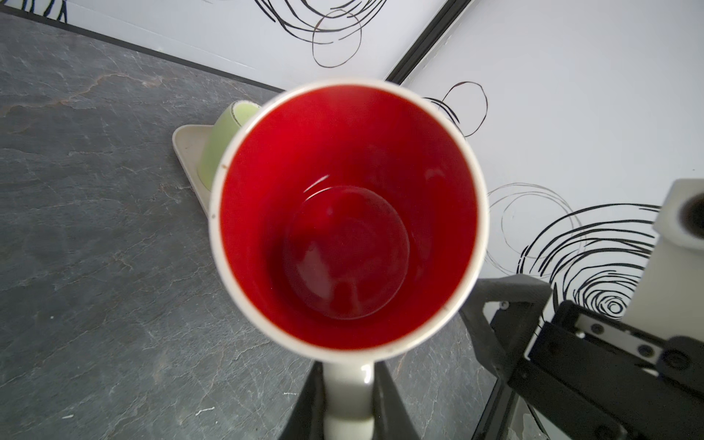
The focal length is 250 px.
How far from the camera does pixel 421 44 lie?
0.629 meters

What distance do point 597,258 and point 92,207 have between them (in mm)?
766

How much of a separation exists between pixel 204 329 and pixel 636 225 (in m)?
0.685

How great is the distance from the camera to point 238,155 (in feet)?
0.251

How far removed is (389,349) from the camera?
63 millimetres

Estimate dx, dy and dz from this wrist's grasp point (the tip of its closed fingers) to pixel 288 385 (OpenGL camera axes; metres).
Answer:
(-0.071, -0.124, -0.185)

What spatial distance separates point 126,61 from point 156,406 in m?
0.409

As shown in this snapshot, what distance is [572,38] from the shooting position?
459 mm

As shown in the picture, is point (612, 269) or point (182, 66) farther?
point (612, 269)

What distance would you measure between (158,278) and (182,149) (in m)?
0.162

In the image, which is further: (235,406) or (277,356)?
(277,356)

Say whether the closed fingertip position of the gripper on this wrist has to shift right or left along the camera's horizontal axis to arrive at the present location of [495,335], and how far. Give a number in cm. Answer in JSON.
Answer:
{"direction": "right", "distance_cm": 9.7}

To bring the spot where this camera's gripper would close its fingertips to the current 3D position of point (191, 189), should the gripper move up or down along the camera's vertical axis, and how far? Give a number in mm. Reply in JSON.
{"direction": "up", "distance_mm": 89}

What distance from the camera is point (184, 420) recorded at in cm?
21.7

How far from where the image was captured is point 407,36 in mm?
613

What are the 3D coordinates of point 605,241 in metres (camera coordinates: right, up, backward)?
(0.477, -0.033, -0.458)

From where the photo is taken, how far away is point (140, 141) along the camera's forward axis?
1.000 ft

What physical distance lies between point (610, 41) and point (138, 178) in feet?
2.476

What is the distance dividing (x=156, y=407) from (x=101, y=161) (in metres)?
0.244

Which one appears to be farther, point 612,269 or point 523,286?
point 612,269

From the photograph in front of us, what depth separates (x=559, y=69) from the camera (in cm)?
47.6

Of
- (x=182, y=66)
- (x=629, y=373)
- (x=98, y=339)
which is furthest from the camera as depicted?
(x=182, y=66)

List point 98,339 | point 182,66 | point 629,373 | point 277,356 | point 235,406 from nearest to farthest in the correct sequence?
point 629,373 < point 98,339 < point 235,406 < point 277,356 < point 182,66

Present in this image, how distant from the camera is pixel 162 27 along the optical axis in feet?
1.272

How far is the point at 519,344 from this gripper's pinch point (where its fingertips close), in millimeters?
128

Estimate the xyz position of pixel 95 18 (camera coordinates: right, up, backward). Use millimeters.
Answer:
(-359, 271, -348)

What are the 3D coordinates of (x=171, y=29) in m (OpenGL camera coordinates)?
(-0.286, 0.290, -0.393)
